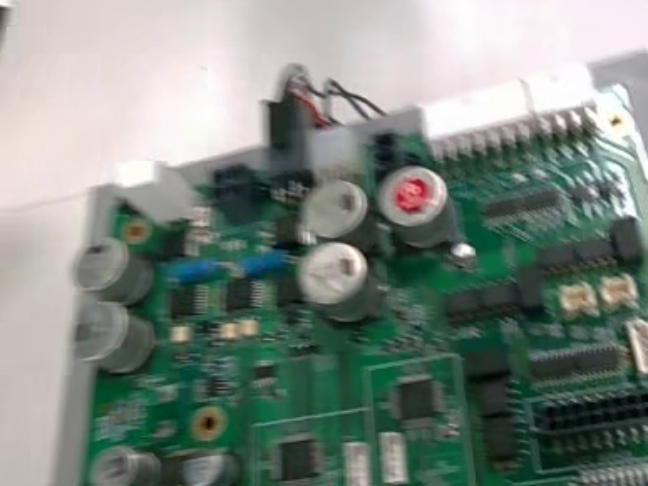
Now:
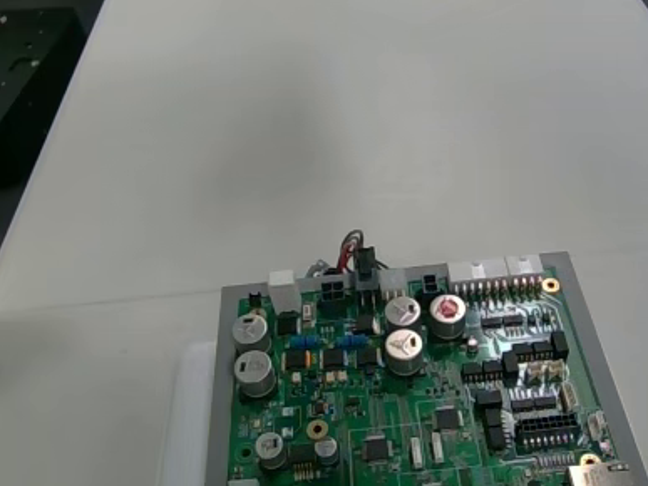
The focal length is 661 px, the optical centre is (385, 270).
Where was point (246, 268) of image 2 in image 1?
[232, 133]
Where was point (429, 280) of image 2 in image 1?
[383, 145]
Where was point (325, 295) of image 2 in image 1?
[220, 191]
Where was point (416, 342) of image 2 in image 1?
[353, 268]
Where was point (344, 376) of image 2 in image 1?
[252, 326]
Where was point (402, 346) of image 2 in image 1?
[327, 276]
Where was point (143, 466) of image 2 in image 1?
hidden
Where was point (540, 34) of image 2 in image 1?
out of view
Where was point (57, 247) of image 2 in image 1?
[22, 135]
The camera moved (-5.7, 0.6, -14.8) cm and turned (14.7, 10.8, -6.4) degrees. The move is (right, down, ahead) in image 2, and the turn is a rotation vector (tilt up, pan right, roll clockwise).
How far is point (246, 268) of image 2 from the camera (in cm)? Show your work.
Same point in image 1: (232, 133)
Lens distortion: small
With the camera's turn undone = (232, 133) rotated by (-14.7, -10.8, 6.4) degrees = (106, 278)
Shift in x = 106 - 246 = -140 px
Pixels from centre = 106 - 385 = -279 px
Depth = (focal length · move right - pixels from centre · move ahead) / shift = (661 · (-5.7) - (-279) · (-14.8)) / (-140) = (-3767.7 - 4129.2) / (-140) = -7896.9 / (-140) = 56.4 cm
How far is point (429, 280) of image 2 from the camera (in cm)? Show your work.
Same point in image 1: (383, 145)
Lens distortion: small
With the camera's turn undone = (383, 145) rotated by (-14.7, -10.8, 6.4) degrees = (262, 309)
Shift in x = 262 - 429 = -167 px
Pixels from centre = 262 - 385 = -123 px
Depth = (focal length · move right - pixels from centre · move ahead) / shift = (661 · (-5.7) - (-123) · (-14.8)) / (-167) = (-3767.7 - 1820.4) / (-167) = -5588.1 / (-167) = 33.5 cm
